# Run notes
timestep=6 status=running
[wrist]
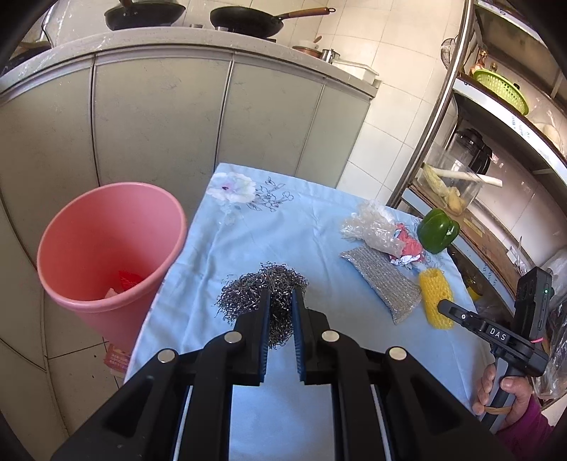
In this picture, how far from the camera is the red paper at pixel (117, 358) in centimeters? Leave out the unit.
27.5

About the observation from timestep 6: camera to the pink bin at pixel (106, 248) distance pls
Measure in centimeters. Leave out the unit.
29.8

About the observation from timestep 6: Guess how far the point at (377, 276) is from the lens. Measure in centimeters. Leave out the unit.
27.4

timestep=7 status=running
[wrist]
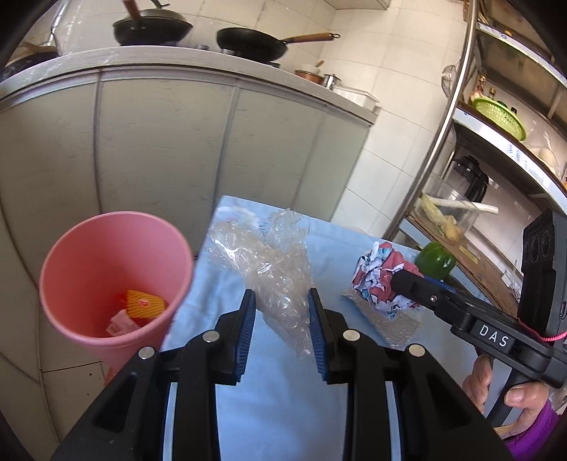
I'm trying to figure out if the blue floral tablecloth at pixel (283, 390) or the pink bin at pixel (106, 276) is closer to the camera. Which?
blue floral tablecloth

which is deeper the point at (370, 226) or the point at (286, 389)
point at (370, 226)

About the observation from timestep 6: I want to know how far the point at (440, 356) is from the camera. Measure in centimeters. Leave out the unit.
20.4

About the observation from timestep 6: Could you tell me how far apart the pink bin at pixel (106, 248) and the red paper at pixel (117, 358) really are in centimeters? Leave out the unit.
20.7

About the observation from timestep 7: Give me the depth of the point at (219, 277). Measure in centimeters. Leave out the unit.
25.7

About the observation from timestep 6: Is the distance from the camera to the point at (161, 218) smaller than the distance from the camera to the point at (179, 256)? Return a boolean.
False

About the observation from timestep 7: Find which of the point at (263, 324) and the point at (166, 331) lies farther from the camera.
point at (263, 324)

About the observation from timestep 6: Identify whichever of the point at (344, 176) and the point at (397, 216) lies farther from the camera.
point at (344, 176)

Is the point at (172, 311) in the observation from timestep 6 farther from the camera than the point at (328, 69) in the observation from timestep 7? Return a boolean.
False

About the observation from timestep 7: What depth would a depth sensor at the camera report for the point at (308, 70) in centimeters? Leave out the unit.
97.2

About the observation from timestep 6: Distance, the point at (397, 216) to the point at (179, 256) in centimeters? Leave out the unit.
41.8

